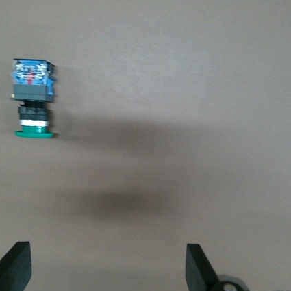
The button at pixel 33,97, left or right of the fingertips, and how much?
Left 8.3 cm
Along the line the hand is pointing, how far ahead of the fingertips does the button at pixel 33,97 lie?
About 11.2 cm
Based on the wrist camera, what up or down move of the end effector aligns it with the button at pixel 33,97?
Up 10.3 cm
